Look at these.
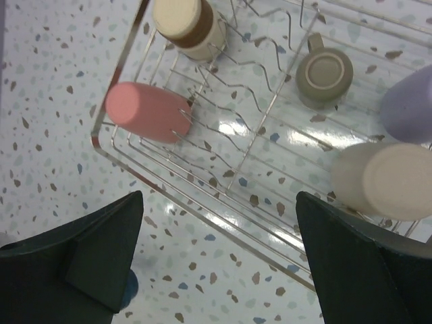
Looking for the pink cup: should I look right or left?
left
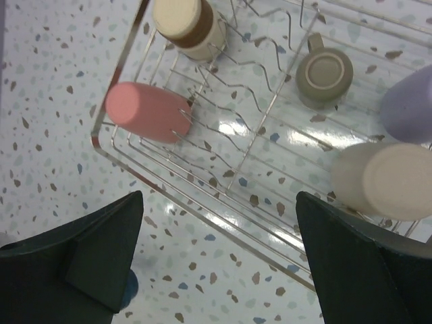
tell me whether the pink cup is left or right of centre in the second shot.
left
